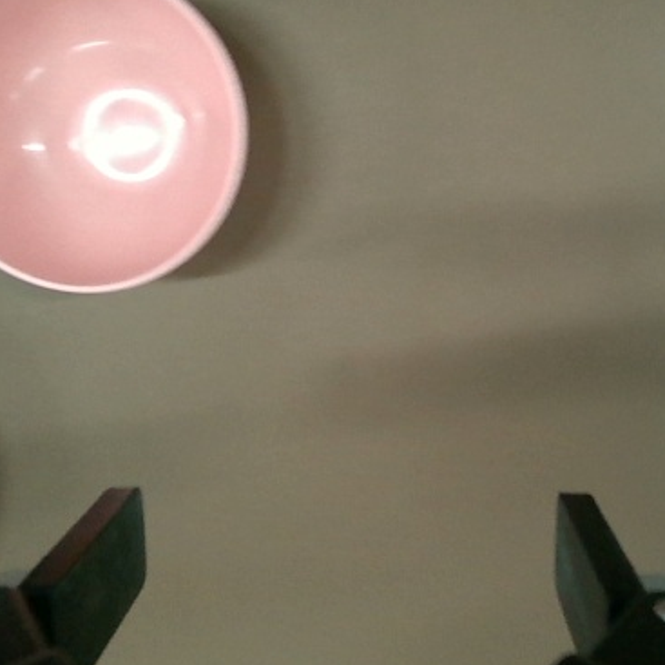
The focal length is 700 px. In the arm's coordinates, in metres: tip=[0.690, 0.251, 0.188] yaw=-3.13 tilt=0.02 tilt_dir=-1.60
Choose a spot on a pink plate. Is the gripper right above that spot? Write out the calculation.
Pink plate: at (78, 106)
Going straight down, the gripper lands at: (378, 337)
Offset right in the image ≈ -0.139 m
Offset up in the image ≈ 0.116 m
Image right, in the arm's axes = (cos(yaw), sin(yaw)) = (cos(-3.13), sin(-3.13)) = (-1.000, -0.012)
Image up, in the arm's axes = (-sin(yaw), cos(yaw)) = (0.012, -1.000)
Move = offset right * image right + offset up * image up = -0.139 * (-1.000, -0.012) + 0.116 * (0.012, -1.000) = (0.140, -0.114) m
New position = tip + move = (0.690, 0.251) + (0.140, -0.114) = (0.830, 0.137) m
Distance to move = sqrt(0.140^2 + (-0.114)^2) = 0.181 m
Lined up (within 0.02 m)? 0.181 >= 0.02, so no
